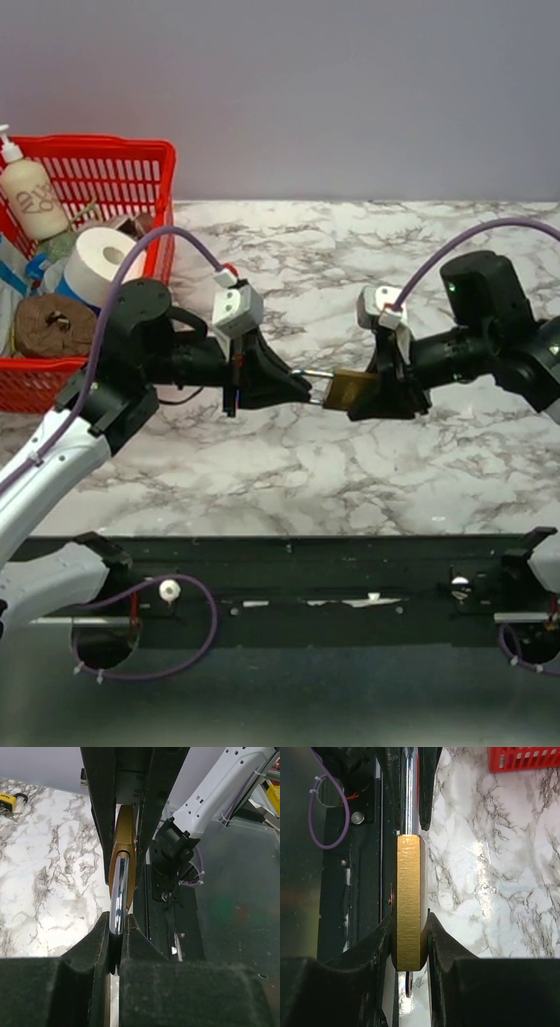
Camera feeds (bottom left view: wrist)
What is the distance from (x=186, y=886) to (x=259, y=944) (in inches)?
8.72

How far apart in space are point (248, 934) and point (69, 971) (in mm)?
599

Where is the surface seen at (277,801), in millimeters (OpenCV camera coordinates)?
(1492, -932, 2538)

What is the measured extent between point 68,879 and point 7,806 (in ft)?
0.843

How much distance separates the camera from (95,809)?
161mm

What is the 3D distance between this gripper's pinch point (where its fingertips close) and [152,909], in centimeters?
38.2

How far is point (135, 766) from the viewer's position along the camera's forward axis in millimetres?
162

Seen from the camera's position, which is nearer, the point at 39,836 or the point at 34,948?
the point at 34,948

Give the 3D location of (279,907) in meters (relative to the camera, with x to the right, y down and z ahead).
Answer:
(0.389, 0.058, 0.651)

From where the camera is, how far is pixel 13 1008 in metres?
0.029

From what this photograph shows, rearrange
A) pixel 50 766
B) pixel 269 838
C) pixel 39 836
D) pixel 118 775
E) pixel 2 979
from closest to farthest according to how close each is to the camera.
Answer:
pixel 2 979 < pixel 118 775 < pixel 39 836 < pixel 50 766 < pixel 269 838

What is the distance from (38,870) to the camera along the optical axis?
500 mm

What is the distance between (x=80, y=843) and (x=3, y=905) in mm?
238

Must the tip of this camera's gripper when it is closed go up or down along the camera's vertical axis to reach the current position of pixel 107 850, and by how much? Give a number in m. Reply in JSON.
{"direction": "up", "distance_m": 0.049}

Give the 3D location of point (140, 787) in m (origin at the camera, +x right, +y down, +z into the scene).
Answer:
(0.001, -0.079, 0.181)

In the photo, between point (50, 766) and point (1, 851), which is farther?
point (50, 766)

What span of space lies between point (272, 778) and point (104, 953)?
1.356 m

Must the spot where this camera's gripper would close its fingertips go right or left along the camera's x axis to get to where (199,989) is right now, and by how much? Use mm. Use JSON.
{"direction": "right", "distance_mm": 22}

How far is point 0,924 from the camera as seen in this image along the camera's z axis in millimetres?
410

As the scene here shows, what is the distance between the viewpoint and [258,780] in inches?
26.35

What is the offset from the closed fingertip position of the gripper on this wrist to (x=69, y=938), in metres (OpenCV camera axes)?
(-0.122, 0.079, 0.286)

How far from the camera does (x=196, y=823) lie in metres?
0.451

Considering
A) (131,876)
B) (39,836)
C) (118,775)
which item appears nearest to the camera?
(131,876)

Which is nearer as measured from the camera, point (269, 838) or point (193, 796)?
point (193, 796)

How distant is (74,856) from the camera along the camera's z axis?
0.551 m

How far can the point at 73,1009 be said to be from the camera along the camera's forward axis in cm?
4.6

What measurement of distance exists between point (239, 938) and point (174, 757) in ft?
1.661
